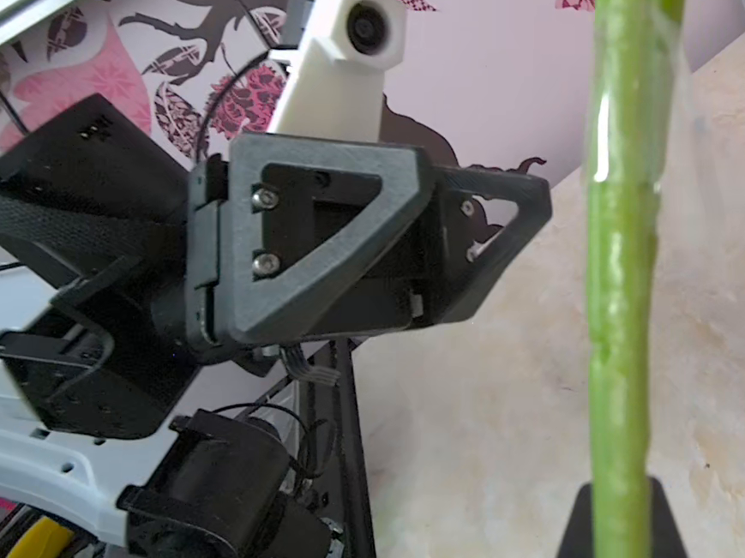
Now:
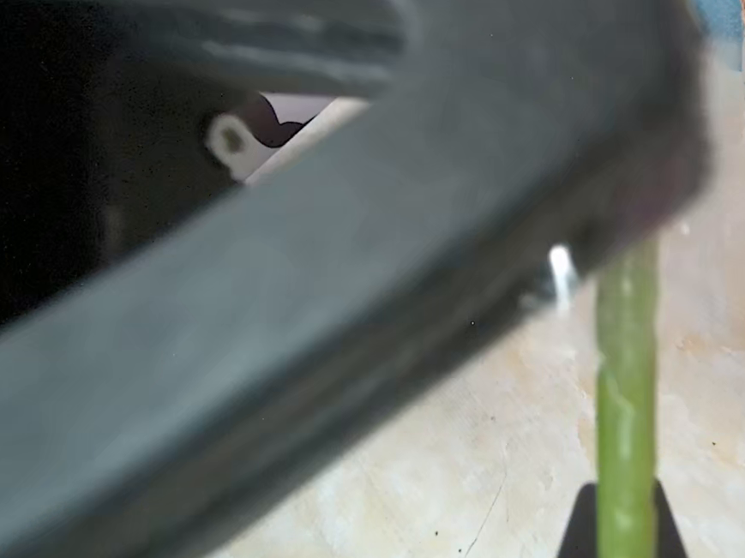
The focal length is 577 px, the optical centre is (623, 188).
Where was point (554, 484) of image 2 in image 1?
hidden
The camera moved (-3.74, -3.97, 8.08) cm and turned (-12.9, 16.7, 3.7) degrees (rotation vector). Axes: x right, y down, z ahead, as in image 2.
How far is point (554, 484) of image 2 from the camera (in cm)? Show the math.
Same point in image 1: hidden, so can't triangulate
Estimated depth ~ 30.8 cm
